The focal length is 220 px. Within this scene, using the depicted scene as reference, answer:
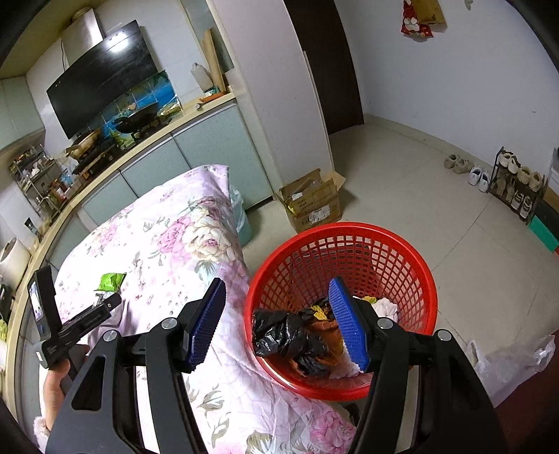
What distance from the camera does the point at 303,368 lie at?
174 mm

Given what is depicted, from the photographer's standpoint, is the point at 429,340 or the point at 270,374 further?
the point at 270,374

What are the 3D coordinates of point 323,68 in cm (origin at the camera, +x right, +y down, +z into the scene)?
(42.9, -149.9, 155.0)

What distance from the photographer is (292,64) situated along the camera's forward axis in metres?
0.74

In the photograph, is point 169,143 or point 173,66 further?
point 173,66

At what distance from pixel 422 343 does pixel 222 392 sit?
170mm

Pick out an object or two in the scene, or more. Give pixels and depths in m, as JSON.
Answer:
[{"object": "red basket", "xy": [423, 297], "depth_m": 0.181}, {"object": "black bag", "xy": [290, 339], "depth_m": 0.177}]

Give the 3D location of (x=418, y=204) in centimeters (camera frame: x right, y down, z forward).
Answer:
(82.4, -14.5, 105.5)

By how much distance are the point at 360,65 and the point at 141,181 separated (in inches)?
84.28

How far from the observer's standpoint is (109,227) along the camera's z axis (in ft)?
1.55

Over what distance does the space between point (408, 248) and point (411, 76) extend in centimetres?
184.2

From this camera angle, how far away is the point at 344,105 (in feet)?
6.09

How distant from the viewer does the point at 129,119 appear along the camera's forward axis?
0.87 m

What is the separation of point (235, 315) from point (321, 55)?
7.048 feet

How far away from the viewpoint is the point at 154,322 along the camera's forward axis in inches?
8.62

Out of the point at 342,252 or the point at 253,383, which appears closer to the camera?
the point at 253,383

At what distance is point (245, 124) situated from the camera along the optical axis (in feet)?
3.56

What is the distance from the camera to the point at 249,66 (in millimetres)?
686
